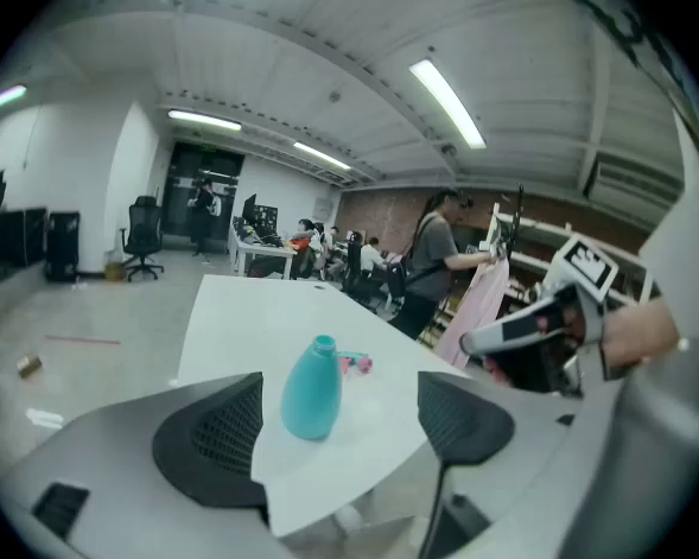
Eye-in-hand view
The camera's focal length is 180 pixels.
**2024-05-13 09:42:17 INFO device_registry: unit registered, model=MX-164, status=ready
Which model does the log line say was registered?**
MX-164

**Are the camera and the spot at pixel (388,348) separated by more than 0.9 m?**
no

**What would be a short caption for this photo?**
Gripper facing a table in a busy workspace

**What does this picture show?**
A fisheye view past two dark gripper fingers shows a teal bottle on a white table, with people and desks in a large indoor workspace behind it.

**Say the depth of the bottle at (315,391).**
0.18 m

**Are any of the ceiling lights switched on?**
Yes, several are lit.

